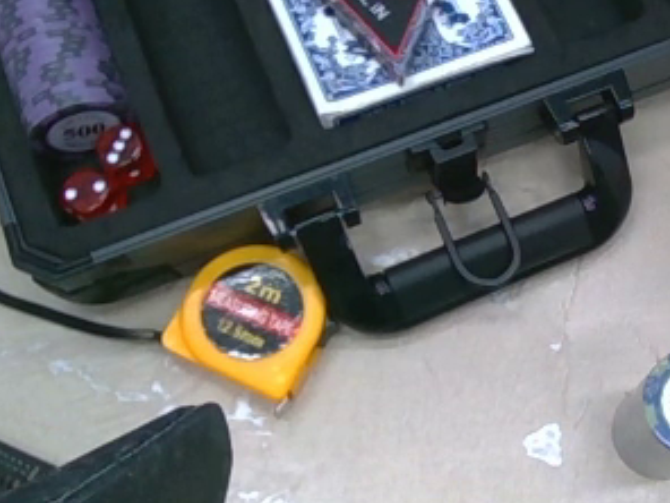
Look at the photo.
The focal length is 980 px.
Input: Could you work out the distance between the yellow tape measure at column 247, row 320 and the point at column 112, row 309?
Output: As the crow flies, the yellow tape measure at column 247, row 320 to the point at column 112, row 309 is 2.5 inches.
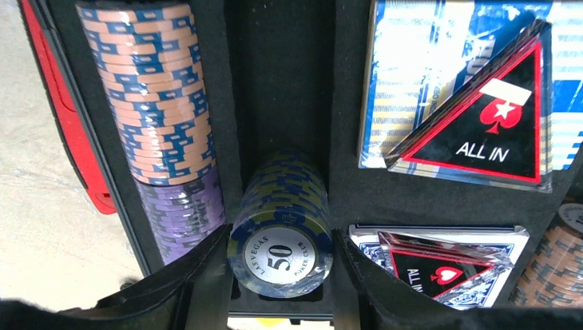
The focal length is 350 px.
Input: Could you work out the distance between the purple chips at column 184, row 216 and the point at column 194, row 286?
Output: As the crow flies, the purple chips at column 184, row 216 to the point at column 194, row 286 is 3.2 inches.
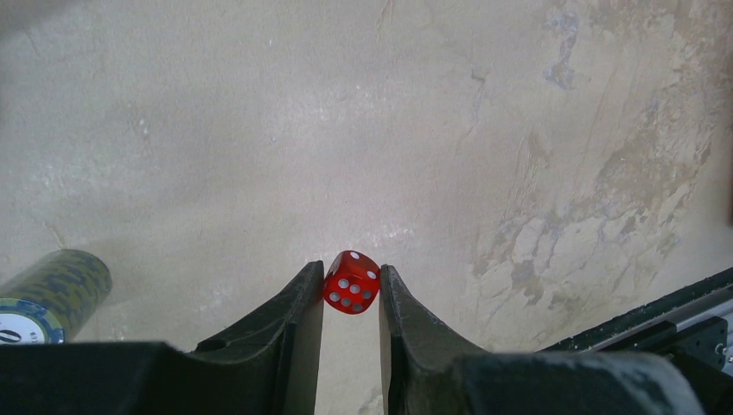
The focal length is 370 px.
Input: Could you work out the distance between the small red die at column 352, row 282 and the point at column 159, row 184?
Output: As the crow flies, the small red die at column 352, row 282 to the point at column 159, row 184 is 6.0 inches.
